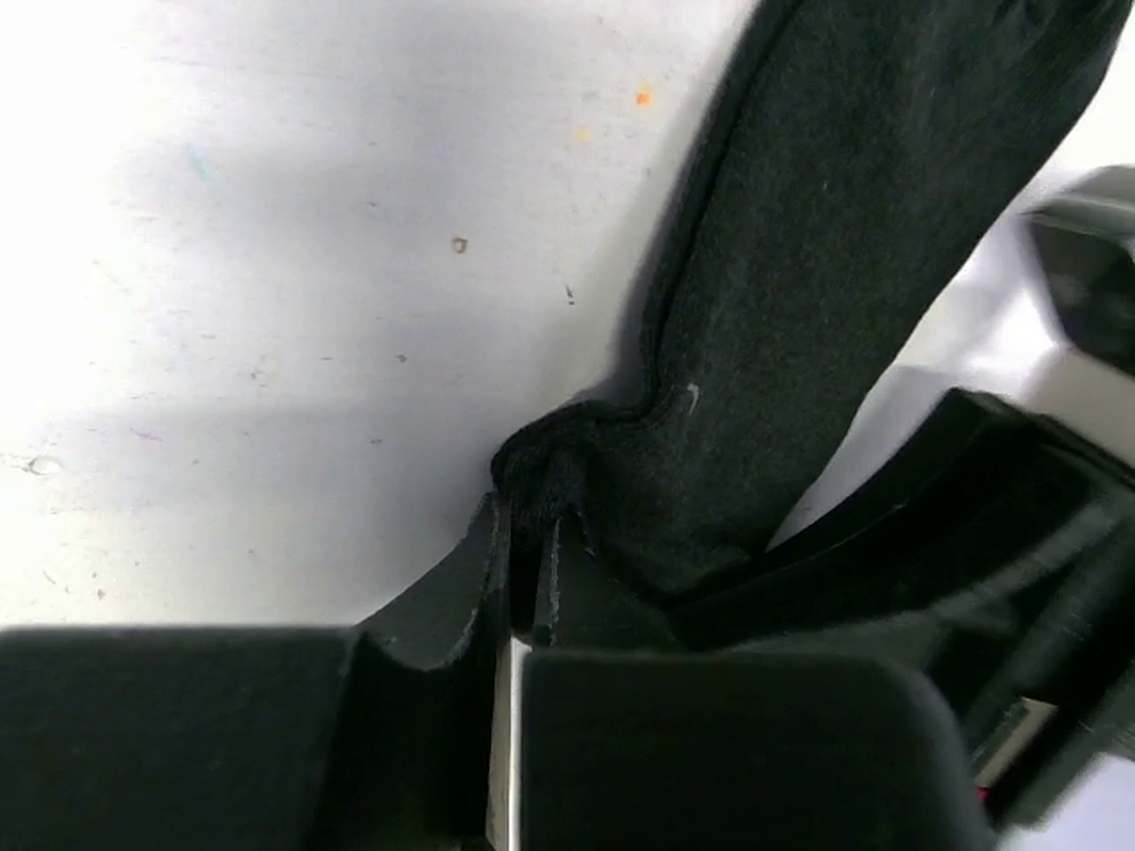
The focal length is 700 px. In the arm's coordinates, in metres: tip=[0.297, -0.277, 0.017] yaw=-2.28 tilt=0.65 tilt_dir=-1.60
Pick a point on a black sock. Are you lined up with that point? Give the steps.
Black sock: pixel (876, 128)
Where the gripper would land, going straight down: (520, 493)
Offset right in the picture ≈ 0.087 m
Offset up in the picture ≈ 0.073 m
Picture right, in the arm's axes = (cos(yaw), sin(yaw)) = (cos(-2.28), sin(-2.28)) = (-0.651, -0.759)
Picture up, in the arm's axes = (-sin(yaw), cos(yaw)) = (0.759, -0.651)
Move = offset right × picture right + offset up × picture up = 0.087 × (-0.651, -0.759) + 0.073 × (0.759, -0.651) = (-0.001, -0.114) m
New position = tip + move = (0.297, -0.277) + (-0.001, -0.114) = (0.296, -0.391) m
Length of the move = √((-0.001)² + (-0.114)²) = 0.114 m
Lined up (within 0.02 m)? 0.114 ≥ 0.02, so no
